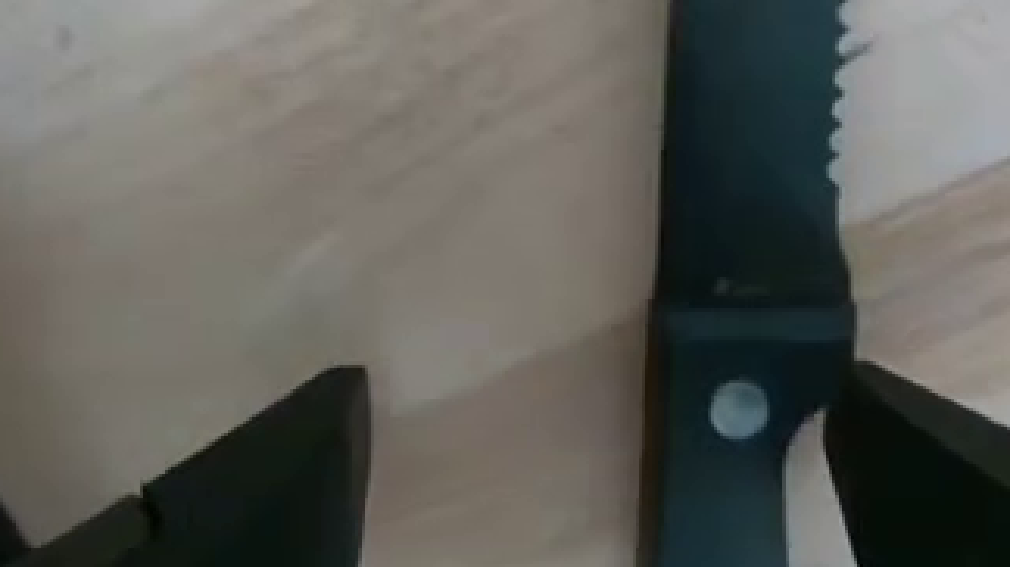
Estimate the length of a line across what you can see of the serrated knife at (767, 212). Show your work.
Actual span ~ 1.6 cm
Opposite edges: (663, 207), (837, 216)
Span in the image = sqrt((837 - 663)**2 + (216 - 207)**2) = 174 px
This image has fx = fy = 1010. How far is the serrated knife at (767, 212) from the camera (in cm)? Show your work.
Depth = focal length * actual span / span in the image = 1010 * 1.6 / 174 = 9.3 cm
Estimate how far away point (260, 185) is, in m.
0.094
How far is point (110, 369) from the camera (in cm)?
10.4
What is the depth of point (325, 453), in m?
0.087
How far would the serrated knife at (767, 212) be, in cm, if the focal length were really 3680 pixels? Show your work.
Depth = focal length * actual span / span in the image = 3680 * 1.6 / 174 = 33.8 cm
